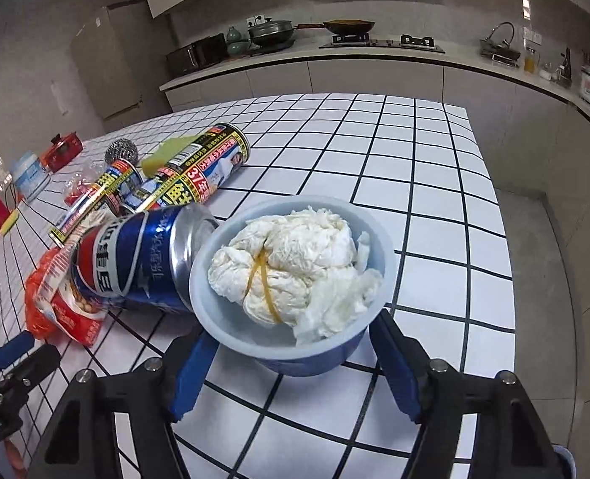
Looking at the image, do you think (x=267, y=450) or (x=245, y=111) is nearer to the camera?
(x=267, y=450)

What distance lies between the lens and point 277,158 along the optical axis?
0.861ft

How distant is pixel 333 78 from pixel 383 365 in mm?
1545

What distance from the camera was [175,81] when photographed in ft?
5.466

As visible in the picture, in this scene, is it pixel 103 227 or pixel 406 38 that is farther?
pixel 406 38

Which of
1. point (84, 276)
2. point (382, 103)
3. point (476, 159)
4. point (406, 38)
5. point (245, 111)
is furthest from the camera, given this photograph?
point (406, 38)

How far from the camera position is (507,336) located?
0.104 m

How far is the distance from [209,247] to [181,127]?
0.420 metres

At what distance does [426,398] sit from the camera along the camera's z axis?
5.9 cm

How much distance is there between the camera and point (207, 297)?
99 mm

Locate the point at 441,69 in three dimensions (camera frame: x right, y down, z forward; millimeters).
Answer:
(763, -895, 978)

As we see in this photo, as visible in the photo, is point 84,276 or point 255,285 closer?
point 255,285

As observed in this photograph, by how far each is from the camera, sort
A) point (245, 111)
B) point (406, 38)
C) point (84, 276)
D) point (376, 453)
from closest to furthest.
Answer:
point (376, 453), point (84, 276), point (245, 111), point (406, 38)

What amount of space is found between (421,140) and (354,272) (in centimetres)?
22.6

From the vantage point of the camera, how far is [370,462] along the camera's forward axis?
0.269 feet

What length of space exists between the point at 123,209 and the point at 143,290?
0.092 metres

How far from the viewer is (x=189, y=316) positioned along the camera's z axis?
15.3 centimetres

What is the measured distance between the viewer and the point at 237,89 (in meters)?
1.551

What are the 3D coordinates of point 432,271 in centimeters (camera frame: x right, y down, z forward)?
(8.5, 1.9, 14.4)

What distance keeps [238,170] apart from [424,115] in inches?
10.01

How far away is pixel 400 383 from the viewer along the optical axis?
7.6 centimetres

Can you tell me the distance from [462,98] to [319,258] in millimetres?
1523

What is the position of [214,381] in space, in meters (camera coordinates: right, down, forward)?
(-0.045, 0.078, 0.123)
